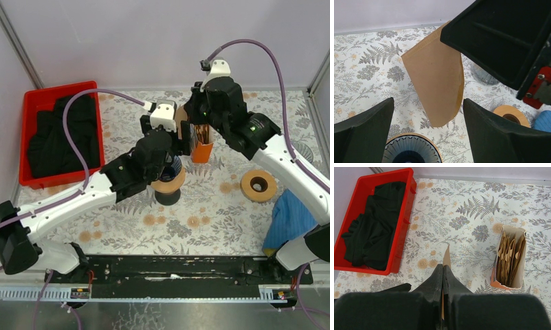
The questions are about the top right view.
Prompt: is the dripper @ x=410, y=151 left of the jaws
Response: Yes

